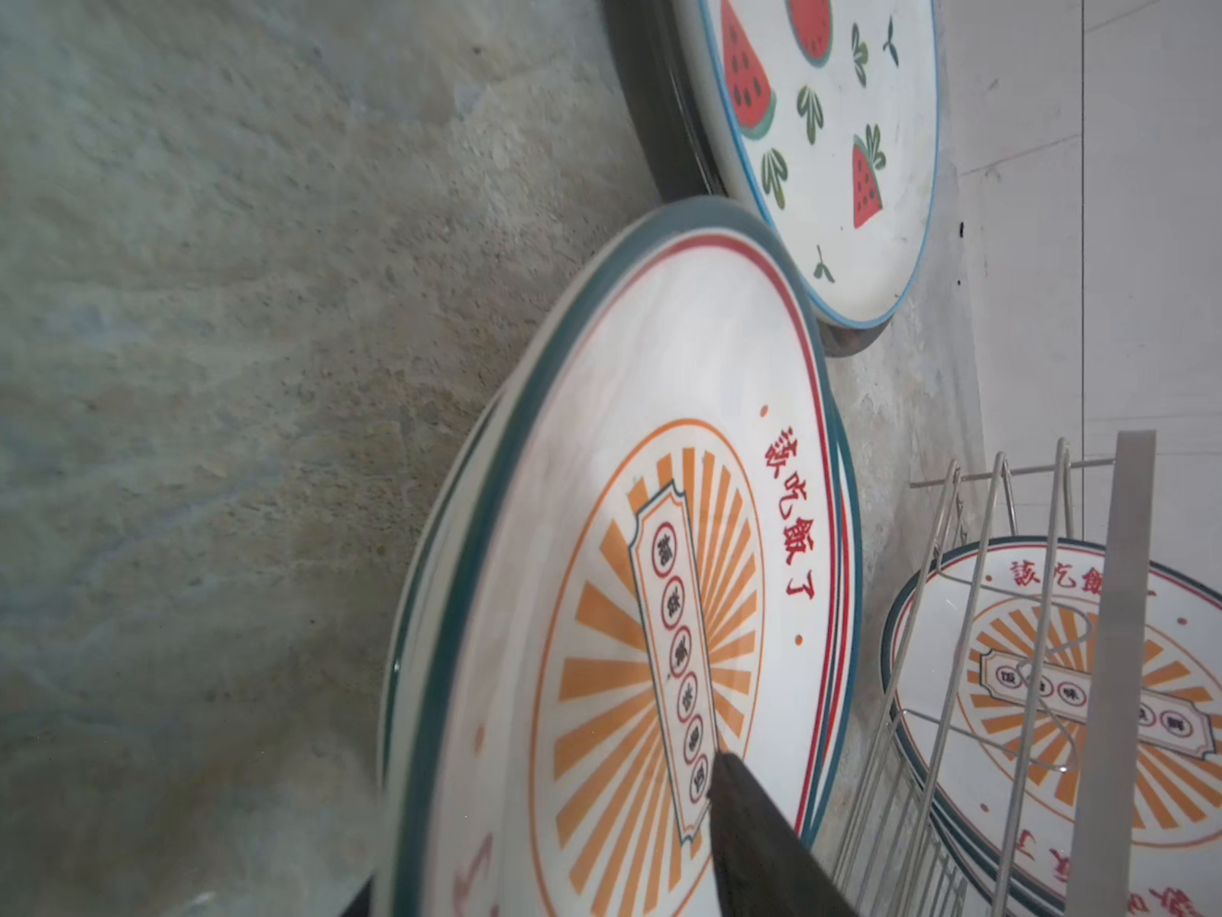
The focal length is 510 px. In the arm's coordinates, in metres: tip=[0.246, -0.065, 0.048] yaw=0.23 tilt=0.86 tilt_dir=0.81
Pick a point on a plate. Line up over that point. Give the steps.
Plate: at (813, 74)
Spot straight below the gripper: (469, 707)
Gap right in the picture ≈ 0.133 m
Gap up in the picture ≈ 0.193 m
Picture right, in the arm's axes = (cos(yaw), sin(yaw)) = (cos(0.23), sin(0.23)) = (0.974, 0.228)
Picture up, in the arm's axes = (-sin(yaw), cos(yaw)) = (-0.228, 0.974)
Move = gap right * picture right + gap up * picture up = 0.133 * (0.974, 0.228) + 0.193 * (-0.228, 0.974) = (0.086, 0.218) m
New position = tip + move = (0.246, -0.065) + (0.086, 0.218) = (0.332, 0.153) m
Length of the move = sqrt(0.086^2 + 0.218^2) = 0.234 m
Already lined up (within 0.02 m)? 0.234 >= 0.02, so no
